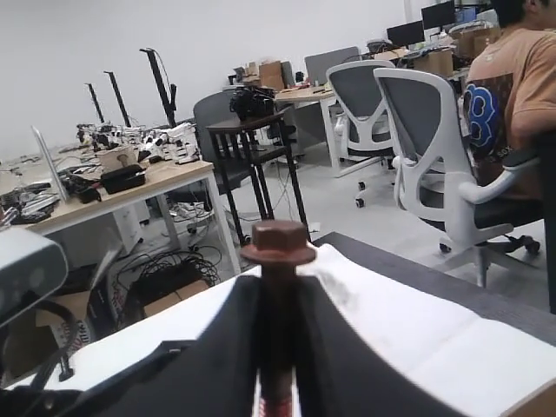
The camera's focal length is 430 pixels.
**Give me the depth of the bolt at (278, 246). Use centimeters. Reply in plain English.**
The bolt at (278, 246) appears at a camera distance of 11.5 centimeters.

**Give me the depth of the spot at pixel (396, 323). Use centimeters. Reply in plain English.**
The spot at pixel (396, 323) appears at a camera distance of 59.4 centimeters.

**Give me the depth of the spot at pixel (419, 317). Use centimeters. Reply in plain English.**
The spot at pixel (419, 317) appears at a camera distance of 59.5 centimeters.

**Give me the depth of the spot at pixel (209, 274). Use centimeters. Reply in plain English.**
The spot at pixel (209, 274) appears at a camera distance of 217.8 centimeters.

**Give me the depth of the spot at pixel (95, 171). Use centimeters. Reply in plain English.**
The spot at pixel (95, 171) appears at a camera distance of 220.2 centimeters.

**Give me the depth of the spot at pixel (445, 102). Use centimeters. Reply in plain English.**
The spot at pixel (445, 102) appears at a camera distance of 138.0 centimeters.

